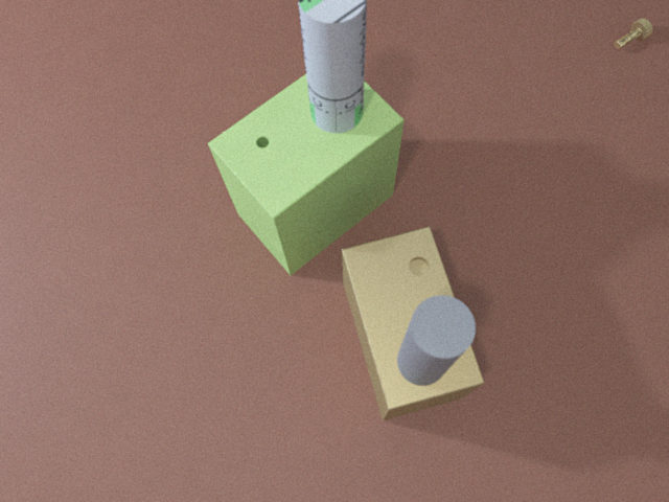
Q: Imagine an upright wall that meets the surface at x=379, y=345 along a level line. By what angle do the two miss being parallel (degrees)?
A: 90
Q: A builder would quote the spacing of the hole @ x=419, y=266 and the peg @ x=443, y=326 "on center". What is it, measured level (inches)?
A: 1.7
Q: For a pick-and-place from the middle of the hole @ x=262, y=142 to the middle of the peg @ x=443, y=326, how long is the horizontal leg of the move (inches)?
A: 4.5
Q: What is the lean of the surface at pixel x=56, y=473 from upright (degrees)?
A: 90
